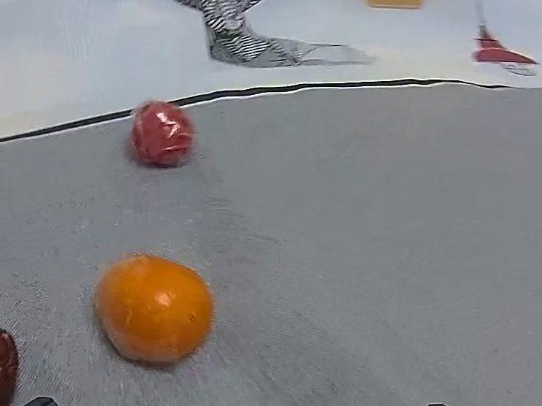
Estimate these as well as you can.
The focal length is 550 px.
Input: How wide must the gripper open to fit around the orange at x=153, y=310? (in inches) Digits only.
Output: 1.6
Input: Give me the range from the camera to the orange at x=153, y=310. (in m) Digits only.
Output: 0.167
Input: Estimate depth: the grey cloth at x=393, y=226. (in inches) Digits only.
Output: 9.2
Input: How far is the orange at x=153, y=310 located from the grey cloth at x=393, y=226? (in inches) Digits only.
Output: 4.7
